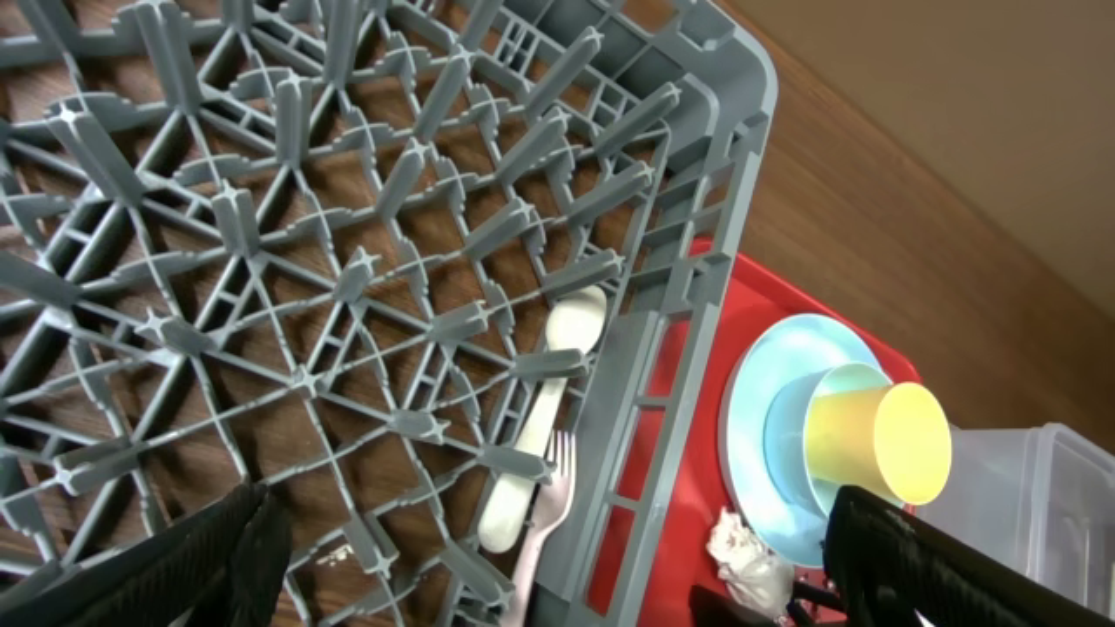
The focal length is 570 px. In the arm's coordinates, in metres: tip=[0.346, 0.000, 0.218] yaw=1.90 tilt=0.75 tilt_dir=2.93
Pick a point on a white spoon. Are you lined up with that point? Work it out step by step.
White spoon: pixel (575, 321)
Going straight down, the gripper lands at: (369, 443)
Error right in the picture ≈ 0.110 m
Error up in the picture ≈ 0.070 m
Picture right, in the arm's axes = (cos(yaw), sin(yaw)) = (cos(1.90), sin(1.90)) = (-0.323, 0.946)
Picture up, in the arm's axes = (-sin(yaw), cos(yaw)) = (-0.946, -0.323)
Move = error right * picture right + error up * picture up = 0.110 * (-0.323, 0.946) + 0.070 * (-0.946, -0.323) = (-0.102, 0.081) m
Target = tip + move = (0.346, 0.000) + (-0.102, 0.081) = (0.244, 0.081) m
Length of the move = sqrt((-0.102)^2 + 0.081^2) = 0.130 m
Lined up (within 0.02 m)? 0.130 >= 0.02, so no
